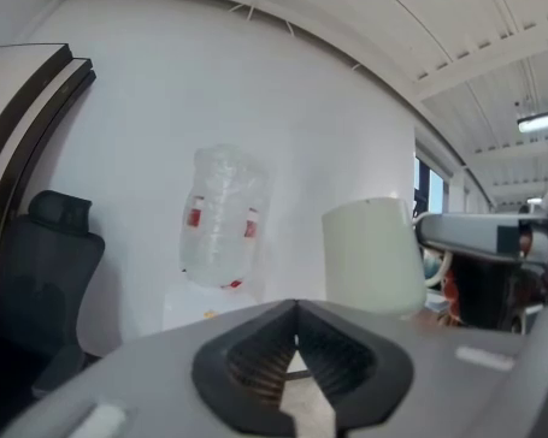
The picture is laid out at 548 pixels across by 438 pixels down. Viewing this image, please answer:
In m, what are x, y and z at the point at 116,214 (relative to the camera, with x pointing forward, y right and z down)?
(0.752, -0.784, -0.012)

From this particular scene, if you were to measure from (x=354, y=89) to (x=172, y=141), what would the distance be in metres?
1.47

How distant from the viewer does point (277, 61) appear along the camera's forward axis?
1028 mm

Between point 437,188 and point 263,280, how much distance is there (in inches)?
109.53

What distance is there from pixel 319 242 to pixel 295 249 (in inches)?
6.89

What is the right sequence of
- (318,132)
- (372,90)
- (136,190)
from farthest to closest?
(372,90), (318,132), (136,190)

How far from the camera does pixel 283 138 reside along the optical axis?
104.6 centimetres

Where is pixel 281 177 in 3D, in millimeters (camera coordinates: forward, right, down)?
(1039, 41, -243)

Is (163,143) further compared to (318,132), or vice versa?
(318,132)

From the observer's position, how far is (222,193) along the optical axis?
1.800 ft

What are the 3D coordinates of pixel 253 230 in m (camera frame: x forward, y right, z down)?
(0.620, -0.070, 0.039)

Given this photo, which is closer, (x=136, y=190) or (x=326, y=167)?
(x=136, y=190)

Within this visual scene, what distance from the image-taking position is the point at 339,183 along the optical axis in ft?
3.88

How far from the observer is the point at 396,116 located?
1.46 metres

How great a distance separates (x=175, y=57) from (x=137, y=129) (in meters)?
0.53

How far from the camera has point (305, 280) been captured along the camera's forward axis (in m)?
1.09

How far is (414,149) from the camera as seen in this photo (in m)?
1.56

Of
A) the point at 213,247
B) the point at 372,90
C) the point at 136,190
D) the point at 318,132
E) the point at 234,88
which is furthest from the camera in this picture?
the point at 372,90

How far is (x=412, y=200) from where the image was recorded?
151.4 centimetres

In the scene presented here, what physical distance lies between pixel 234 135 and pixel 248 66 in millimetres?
527

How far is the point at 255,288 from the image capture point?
0.98 metres

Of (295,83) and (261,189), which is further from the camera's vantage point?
(295,83)

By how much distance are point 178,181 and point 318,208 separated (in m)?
0.82
